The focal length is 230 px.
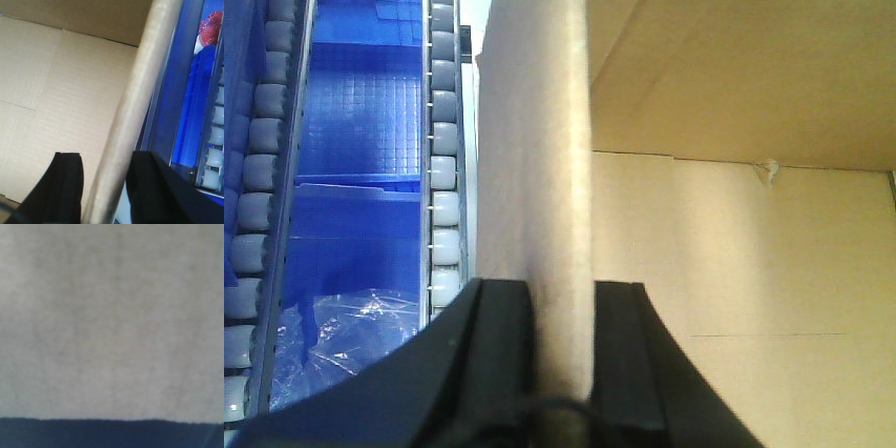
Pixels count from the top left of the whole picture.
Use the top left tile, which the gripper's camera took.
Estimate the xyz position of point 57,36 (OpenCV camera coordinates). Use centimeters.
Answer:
(-8.2, -11.4, 34.1)

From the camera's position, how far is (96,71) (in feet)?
1.083

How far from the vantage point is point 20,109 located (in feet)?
1.099

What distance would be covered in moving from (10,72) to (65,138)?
135 mm

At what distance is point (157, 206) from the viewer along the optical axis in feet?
0.265

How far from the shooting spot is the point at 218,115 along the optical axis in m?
0.421

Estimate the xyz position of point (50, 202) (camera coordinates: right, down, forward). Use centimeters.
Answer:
(-2.1, 3.0, 7.7)

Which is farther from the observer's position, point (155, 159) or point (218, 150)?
point (218, 150)

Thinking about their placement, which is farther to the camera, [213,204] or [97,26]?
[97,26]

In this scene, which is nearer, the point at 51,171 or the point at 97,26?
the point at 51,171

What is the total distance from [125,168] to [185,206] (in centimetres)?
3.7

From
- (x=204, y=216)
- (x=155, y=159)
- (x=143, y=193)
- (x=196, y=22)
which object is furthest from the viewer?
(x=196, y=22)

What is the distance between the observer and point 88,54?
33.3cm

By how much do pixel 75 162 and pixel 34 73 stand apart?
0.877 ft

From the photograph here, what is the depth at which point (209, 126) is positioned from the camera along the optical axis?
42.1 cm

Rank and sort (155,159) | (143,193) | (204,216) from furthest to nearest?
(155,159)
(143,193)
(204,216)

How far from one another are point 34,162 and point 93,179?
0.088 meters

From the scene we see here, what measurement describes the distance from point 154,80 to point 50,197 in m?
0.063

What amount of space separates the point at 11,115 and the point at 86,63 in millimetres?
136

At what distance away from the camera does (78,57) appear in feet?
1.098

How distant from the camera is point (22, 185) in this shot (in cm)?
31.7

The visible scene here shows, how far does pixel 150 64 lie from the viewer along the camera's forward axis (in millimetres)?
100

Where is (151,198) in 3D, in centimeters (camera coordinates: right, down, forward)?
(1.4, 3.1, 8.4)
